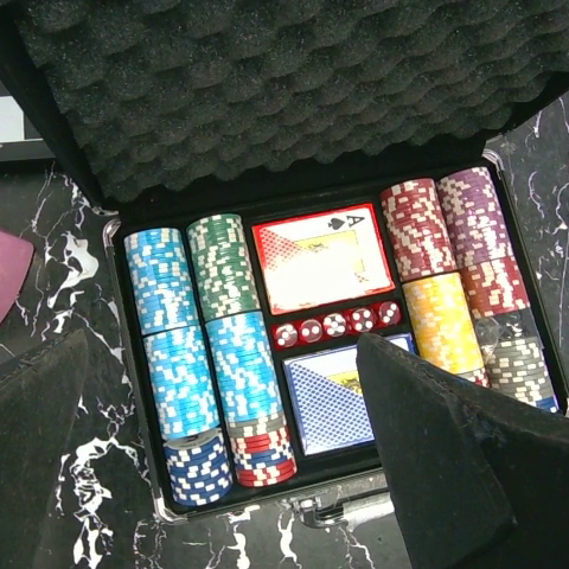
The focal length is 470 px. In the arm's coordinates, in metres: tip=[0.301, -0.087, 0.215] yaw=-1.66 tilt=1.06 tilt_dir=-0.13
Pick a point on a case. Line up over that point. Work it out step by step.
Case: pixel (339, 485)
Where the gripper would land: (205, 359)
Error right in the image: about 0.091 m
Error up in the image: about -0.082 m
Image right, in the arm's axes = (cos(yaw), sin(yaw)) = (cos(-1.66), sin(-1.66)) = (-0.089, -0.996)
Image up, in the arm's axes = (-sin(yaw), cos(yaw)) = (0.996, -0.089)
Move = error right * image right + error up * image up = 0.091 * (-0.089, -0.996) + (-0.082) * (0.996, -0.089) = (-0.090, -0.083) m
Goal = tip + move = (0.301, -0.087) + (-0.090, -0.083) = (0.211, -0.170) m
Length of the move = sqrt((-0.090)^2 + (-0.083)^2) = 0.122 m
Lined up before the move (within 0.02 m)? 0.122 >= 0.02, so no
